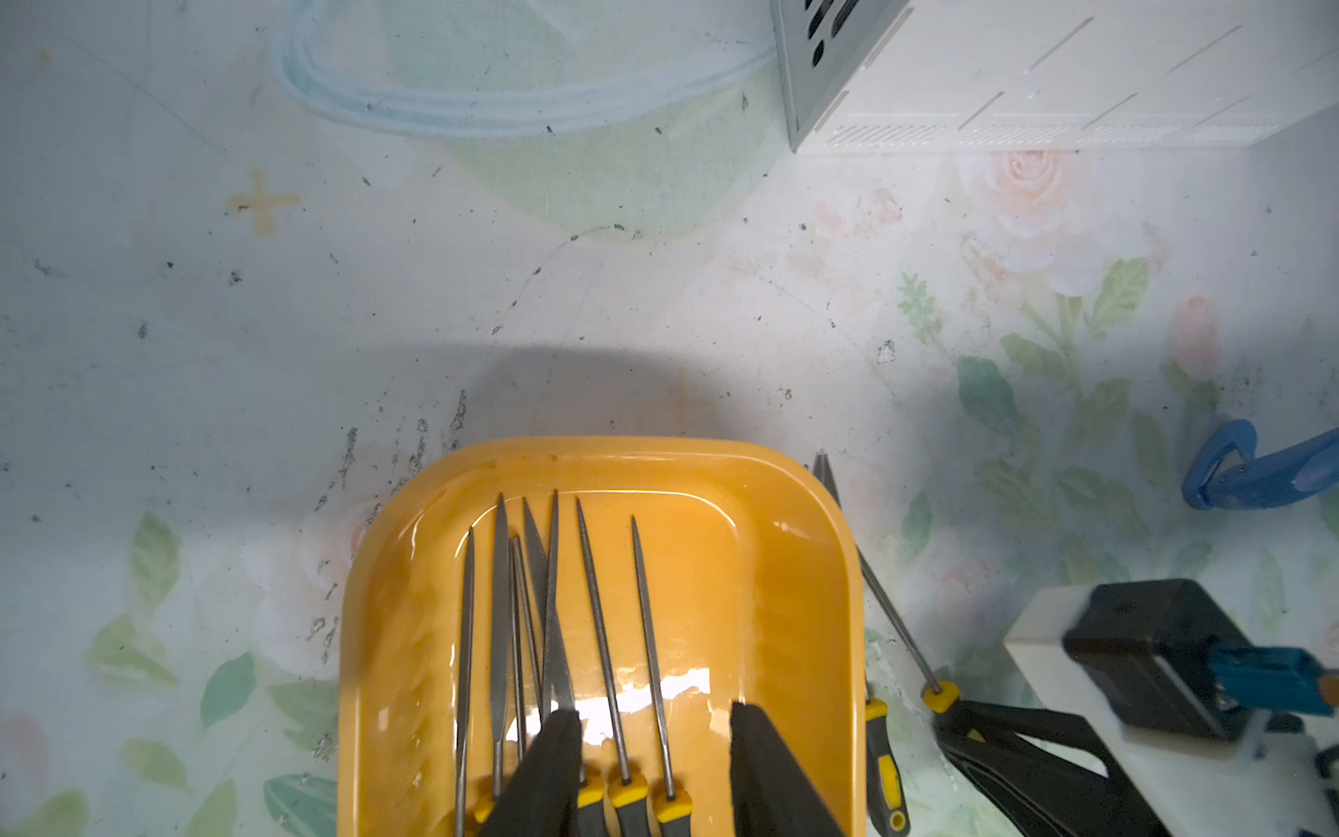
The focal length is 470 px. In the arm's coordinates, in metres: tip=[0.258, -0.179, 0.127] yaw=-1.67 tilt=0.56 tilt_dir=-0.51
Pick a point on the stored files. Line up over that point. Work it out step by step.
Stored files: at (601, 615)
Where the gripper would land: (593, 581)
Error right in the picture ≈ 0.003 m
Error up in the picture ≈ -0.015 m
Picture right, in the arm's axes = (cos(yaw), sin(yaw)) = (cos(-1.67), sin(-1.67)) = (-0.099, -0.995)
Picture up, in the arm's axes = (-sin(yaw), cos(yaw)) = (0.995, -0.099)
Move = error right × picture right + error up × picture up = 0.003 × (-0.099, -0.995) + (-0.015) × (0.995, -0.099) = (-0.015, -0.002) m
New position = tip + move = (0.258, -0.179) + (-0.015, -0.002) = (0.243, -0.181) m
Distance to move = √((-0.015)² + (-0.002)²) = 0.015 m
Lined up before the move (within 0.02 m)? 0.015 < 0.02, so yes
